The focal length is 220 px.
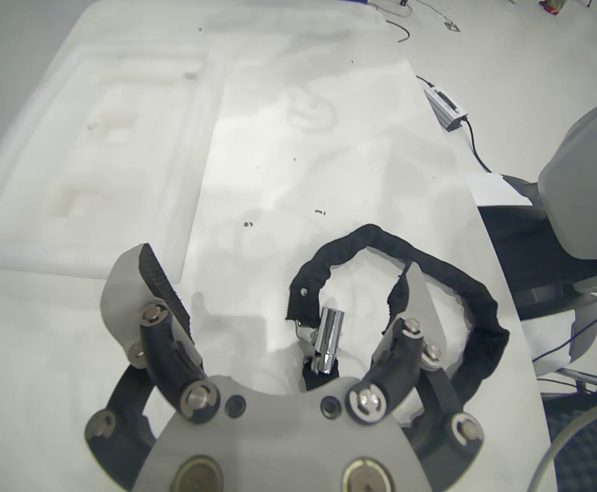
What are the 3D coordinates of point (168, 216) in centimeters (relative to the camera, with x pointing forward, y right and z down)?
(20.8, -11.1, -3.1)

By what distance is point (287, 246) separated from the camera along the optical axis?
234mm

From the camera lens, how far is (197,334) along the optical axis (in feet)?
0.64

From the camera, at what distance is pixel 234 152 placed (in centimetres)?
27.0

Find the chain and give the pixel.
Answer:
(466, 297)

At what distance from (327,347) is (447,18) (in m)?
2.92

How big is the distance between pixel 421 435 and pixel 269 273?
6.74 inches

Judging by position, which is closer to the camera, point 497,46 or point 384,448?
point 384,448

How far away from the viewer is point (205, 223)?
233 mm

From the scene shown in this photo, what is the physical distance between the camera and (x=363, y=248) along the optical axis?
22.7 centimetres

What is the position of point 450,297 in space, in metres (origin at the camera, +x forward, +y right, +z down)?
(0.229, 0.174, 0.050)

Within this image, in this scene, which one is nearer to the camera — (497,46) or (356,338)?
(356,338)

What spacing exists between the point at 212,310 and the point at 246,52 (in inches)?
15.69

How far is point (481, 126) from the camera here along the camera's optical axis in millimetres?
1260

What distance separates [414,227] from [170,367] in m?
0.27

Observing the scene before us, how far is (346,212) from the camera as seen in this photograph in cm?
25.5

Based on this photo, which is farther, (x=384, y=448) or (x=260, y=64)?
(x=260, y=64)

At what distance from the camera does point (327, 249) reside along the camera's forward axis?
0.723 feet
